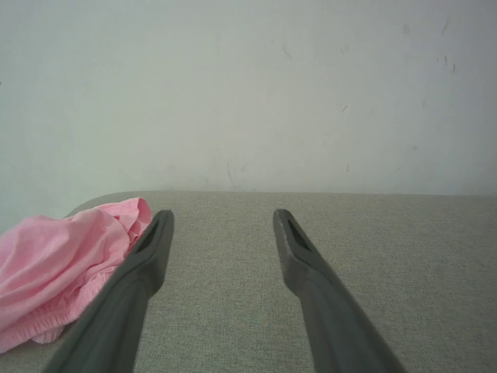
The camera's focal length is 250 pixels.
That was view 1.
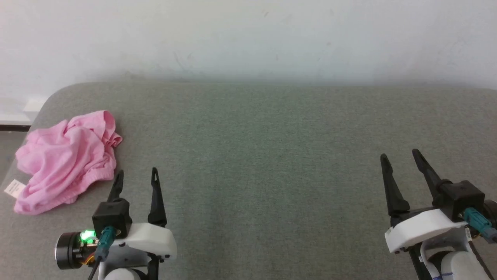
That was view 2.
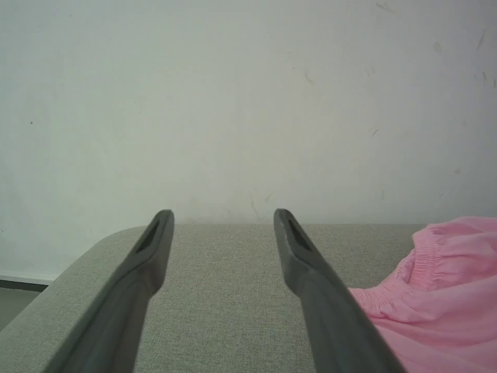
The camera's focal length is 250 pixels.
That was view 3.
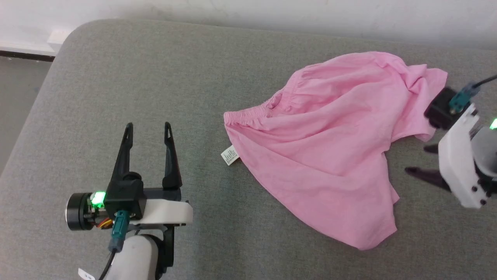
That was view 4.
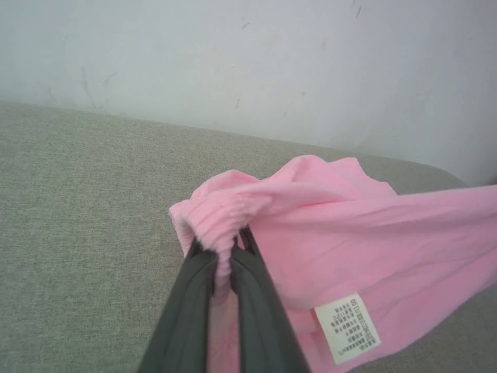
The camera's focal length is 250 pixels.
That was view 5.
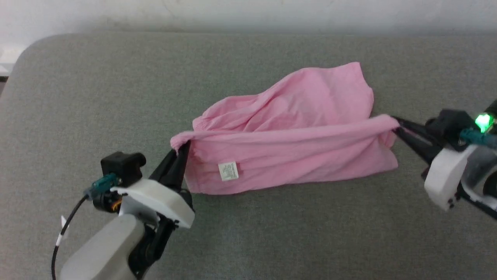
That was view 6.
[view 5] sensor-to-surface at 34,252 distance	15.8 centimeters
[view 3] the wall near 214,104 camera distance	47.5 centimeters
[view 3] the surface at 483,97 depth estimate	41.5 centimeters
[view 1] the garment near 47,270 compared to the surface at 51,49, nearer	the garment near 47,270
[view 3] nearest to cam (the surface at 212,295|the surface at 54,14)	the surface at 212,295
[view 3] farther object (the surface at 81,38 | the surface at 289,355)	the surface at 81,38
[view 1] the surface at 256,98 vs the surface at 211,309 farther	the surface at 256,98
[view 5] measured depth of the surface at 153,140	30.0 centimeters
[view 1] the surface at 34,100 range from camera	51.2 centimeters
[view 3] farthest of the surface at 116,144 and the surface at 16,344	the surface at 116,144
